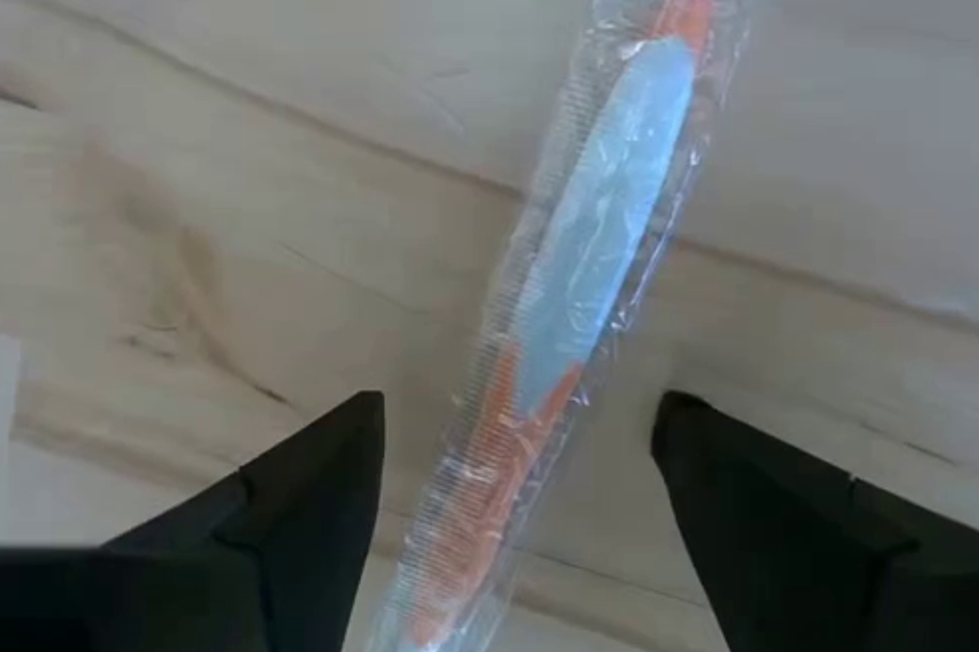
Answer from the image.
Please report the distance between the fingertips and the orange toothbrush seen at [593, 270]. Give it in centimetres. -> 2.8 centimetres
